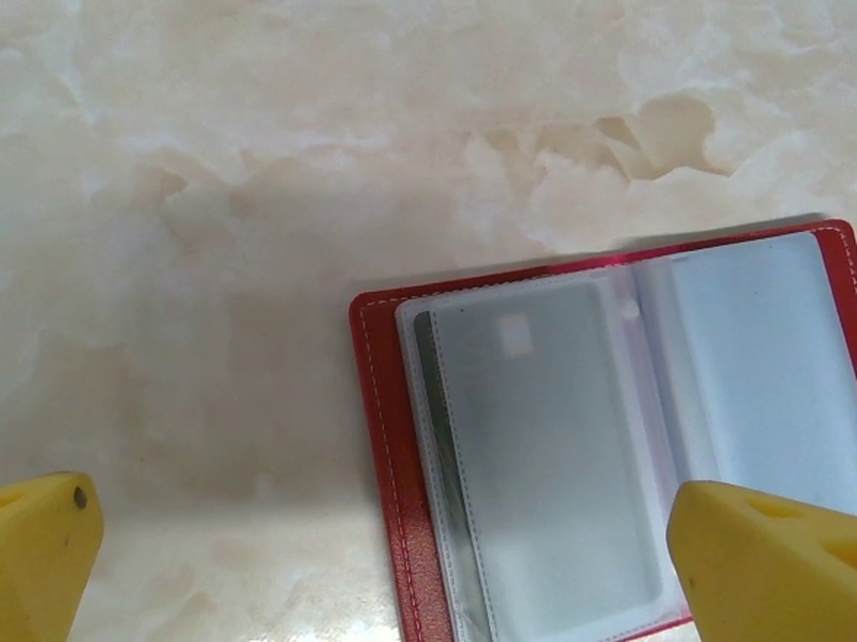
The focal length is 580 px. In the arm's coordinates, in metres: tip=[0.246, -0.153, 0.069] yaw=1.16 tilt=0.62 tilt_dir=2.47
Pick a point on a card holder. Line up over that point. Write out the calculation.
Card holder: at (542, 445)
Spot straight below the gripper: (343, 457)
Gap right in the picture ≈ 0.052 m
Gap up in the picture ≈ 0.004 m
Picture right, in the arm's axes = (cos(yaw), sin(yaw)) = (cos(1.16), sin(1.16)) = (0.399, 0.917)
Picture up, in the arm's axes = (-sin(yaw), cos(yaw)) = (-0.917, 0.399)
Move = gap right × picture right + gap up × picture up = 0.052 × (0.399, 0.917) + 0.004 × (-0.917, 0.399) = (0.017, 0.049) m
Goal = tip + move = (0.246, -0.153) + (0.017, 0.049) = (0.263, -0.104) m
Length of the move = √(0.017² + 0.049²) = 0.052 m
Lined up to begin with (within 0.02 m)? 0.052 ≥ 0.02, so no
